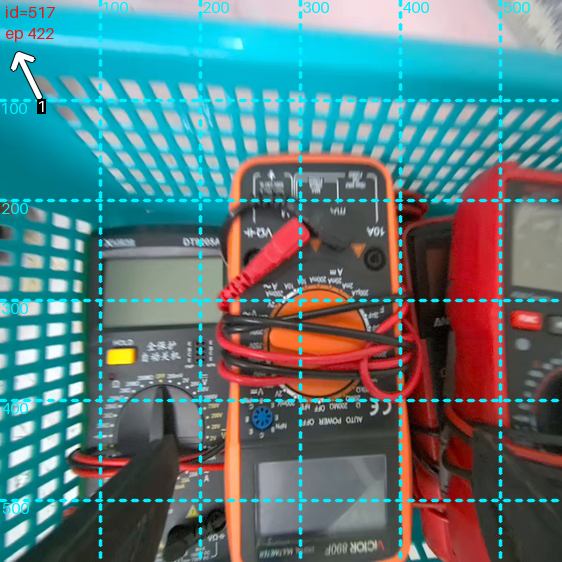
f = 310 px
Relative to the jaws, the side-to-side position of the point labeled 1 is 105 mm to the left.
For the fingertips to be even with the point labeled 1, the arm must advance 65 mm.
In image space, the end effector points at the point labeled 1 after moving up.
